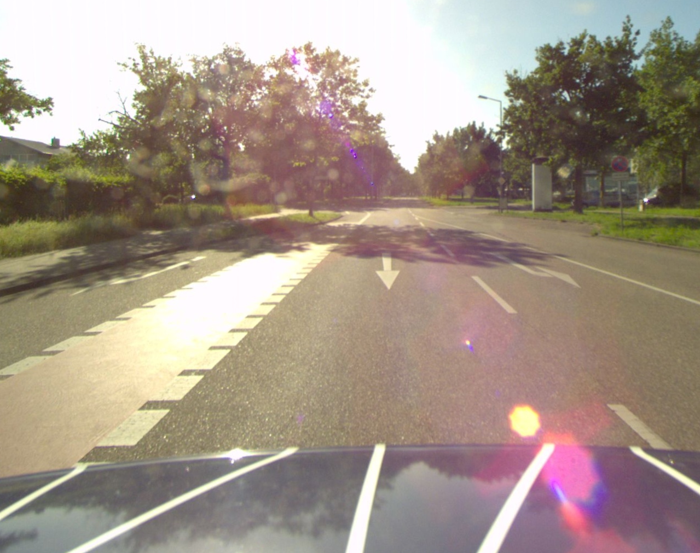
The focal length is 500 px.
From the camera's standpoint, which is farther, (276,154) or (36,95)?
(276,154)

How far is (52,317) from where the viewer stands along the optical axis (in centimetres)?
785

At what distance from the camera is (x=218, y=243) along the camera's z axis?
18448mm

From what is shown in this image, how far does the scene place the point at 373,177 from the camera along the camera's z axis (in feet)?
203

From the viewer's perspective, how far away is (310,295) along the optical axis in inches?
345

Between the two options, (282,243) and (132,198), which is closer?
(282,243)

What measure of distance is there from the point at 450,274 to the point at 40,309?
7.30 meters

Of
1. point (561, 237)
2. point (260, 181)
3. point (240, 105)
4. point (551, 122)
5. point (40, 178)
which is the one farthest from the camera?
point (260, 181)

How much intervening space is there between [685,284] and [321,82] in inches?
1029

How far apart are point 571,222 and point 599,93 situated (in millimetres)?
6865

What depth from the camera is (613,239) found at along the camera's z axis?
1759 cm

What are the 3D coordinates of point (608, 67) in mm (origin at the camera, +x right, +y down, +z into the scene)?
(13635, -10890, 23873)

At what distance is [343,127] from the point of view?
3050 cm

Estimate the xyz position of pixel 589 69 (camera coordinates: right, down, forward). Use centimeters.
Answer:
(1427, -1220, 2709)

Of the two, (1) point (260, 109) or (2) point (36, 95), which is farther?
(1) point (260, 109)

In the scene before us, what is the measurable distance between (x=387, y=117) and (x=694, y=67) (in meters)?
17.8

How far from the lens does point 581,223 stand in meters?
24.7

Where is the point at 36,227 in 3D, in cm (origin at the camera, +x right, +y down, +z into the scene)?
(-1033, -173, 1728)

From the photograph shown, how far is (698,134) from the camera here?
1663 centimetres

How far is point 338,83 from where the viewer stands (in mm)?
27643

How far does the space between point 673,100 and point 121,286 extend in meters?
18.2

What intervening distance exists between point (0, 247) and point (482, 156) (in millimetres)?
53999

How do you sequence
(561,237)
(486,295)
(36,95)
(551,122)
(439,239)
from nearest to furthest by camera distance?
1. (486,295)
2. (36,95)
3. (439,239)
4. (561,237)
5. (551,122)
